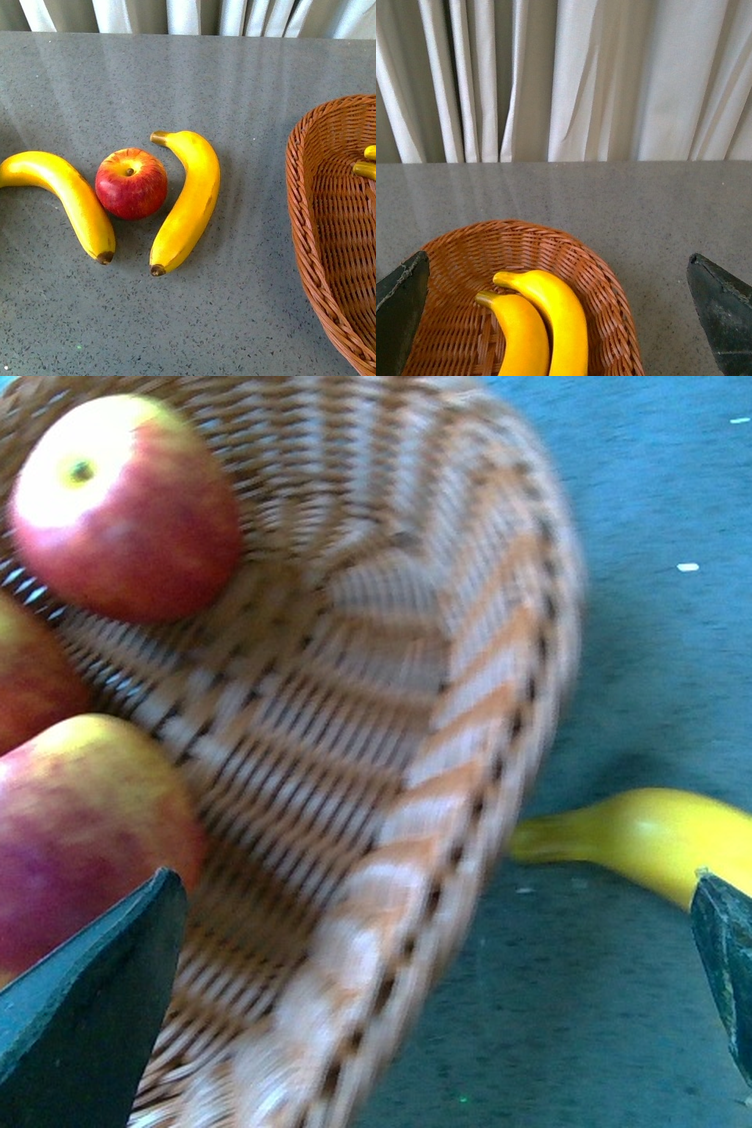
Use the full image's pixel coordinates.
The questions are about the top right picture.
Prompt: To center the gripper on the basket at (x=587, y=267), go left or right?
Response: Right.

Prompt: In the gripper frame, how far must I translate up or down so I'm aligned with the basket at (x=587, y=267)?
Response: Down by 16.3 cm.

Prompt: how far ahead along the gripper direction is the basket at (x=587, y=267)
Response: 16.8 cm.

